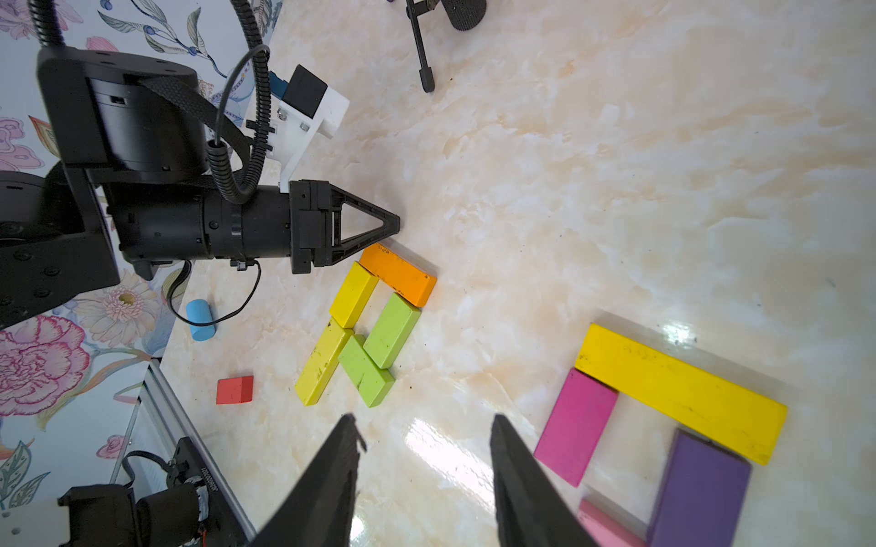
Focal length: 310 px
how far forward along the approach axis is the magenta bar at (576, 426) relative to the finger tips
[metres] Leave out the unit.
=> 0.068
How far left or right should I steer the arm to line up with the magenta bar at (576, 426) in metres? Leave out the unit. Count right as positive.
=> 0.092
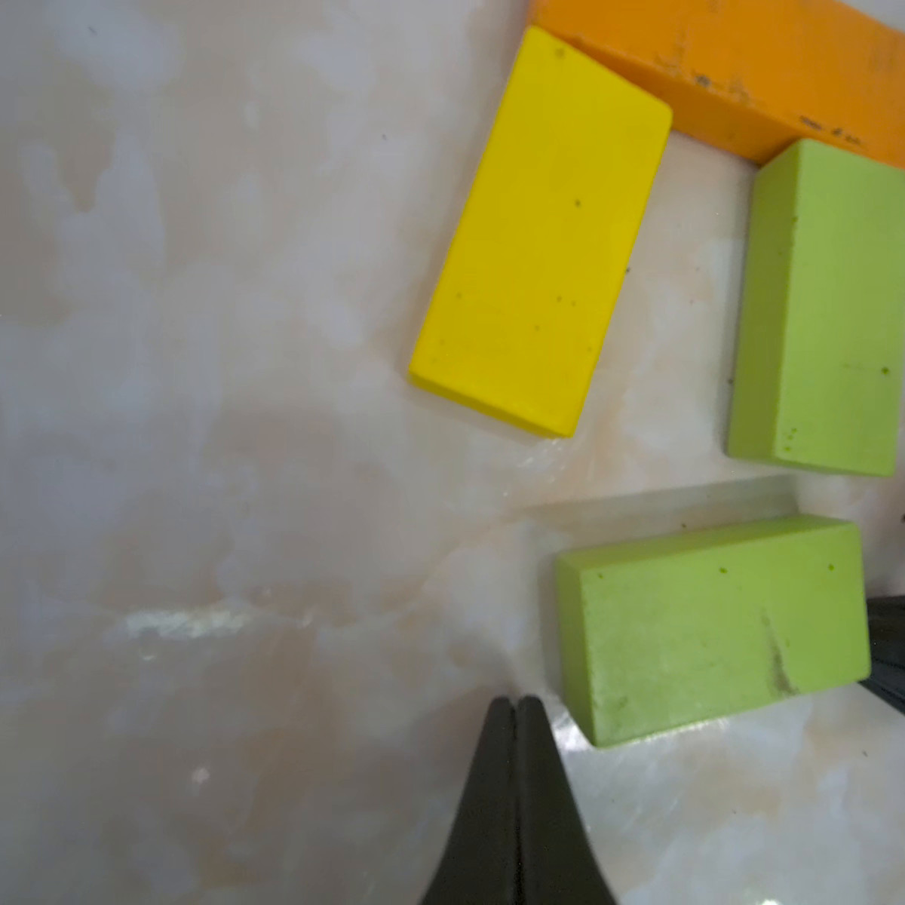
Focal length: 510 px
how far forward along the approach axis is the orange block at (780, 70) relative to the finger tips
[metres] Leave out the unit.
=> 0.056
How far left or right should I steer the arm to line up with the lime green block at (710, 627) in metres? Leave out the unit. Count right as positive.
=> 0.035
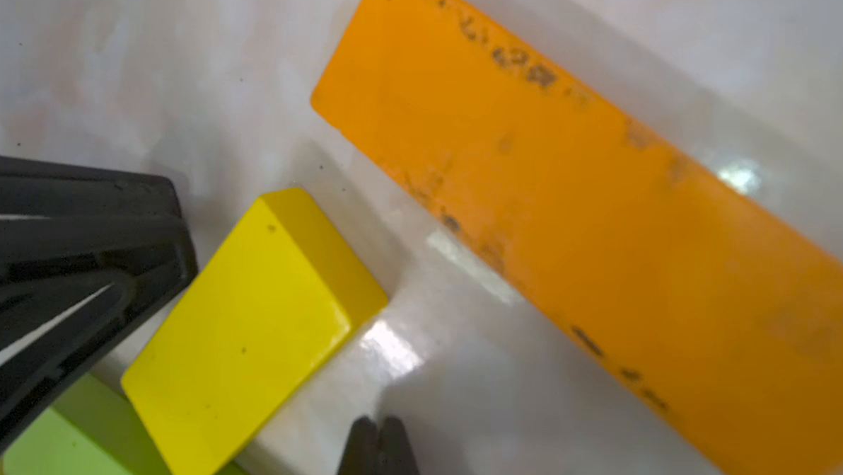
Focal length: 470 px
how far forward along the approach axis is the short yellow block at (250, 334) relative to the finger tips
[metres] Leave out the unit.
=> 0.008
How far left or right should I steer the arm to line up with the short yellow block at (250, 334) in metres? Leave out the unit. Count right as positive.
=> -0.027
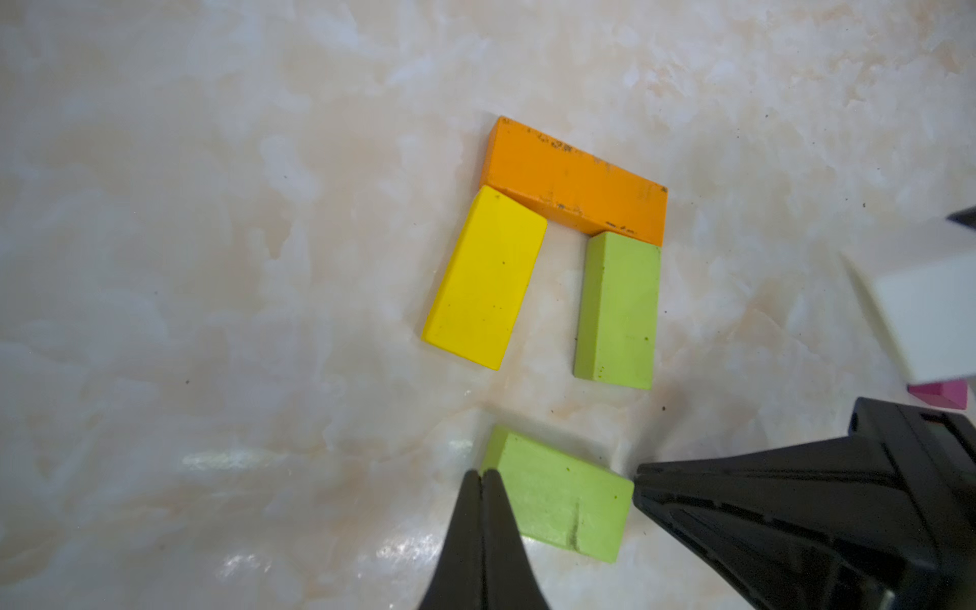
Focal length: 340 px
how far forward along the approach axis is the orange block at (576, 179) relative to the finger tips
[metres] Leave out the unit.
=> 0.087
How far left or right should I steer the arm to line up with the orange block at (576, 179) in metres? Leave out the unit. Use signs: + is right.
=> 0.039
